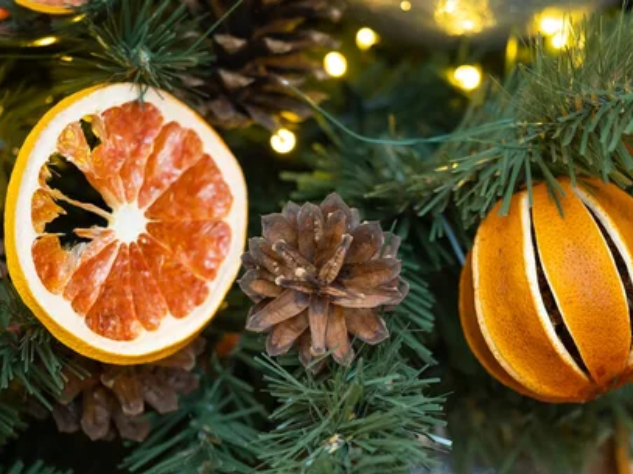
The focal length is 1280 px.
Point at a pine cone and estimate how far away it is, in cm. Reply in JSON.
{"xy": [321, 280], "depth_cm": 34.9}
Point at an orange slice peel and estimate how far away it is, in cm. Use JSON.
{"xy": [132, 224], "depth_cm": 37.4}
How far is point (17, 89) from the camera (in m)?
0.41
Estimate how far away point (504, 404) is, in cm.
45.4
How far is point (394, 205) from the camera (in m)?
0.41
